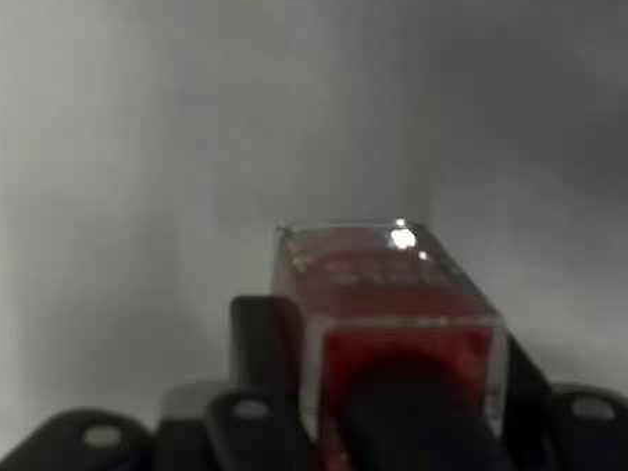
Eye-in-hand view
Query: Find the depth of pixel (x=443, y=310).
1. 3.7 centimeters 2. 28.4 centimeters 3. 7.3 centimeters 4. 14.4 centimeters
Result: 4
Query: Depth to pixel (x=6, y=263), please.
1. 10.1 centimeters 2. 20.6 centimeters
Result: 2
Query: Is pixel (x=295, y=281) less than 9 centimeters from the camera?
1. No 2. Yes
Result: 1
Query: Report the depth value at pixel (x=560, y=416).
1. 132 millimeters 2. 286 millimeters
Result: 1
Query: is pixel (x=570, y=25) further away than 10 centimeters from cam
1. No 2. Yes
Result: 2
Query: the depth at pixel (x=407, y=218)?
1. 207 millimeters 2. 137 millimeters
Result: 1
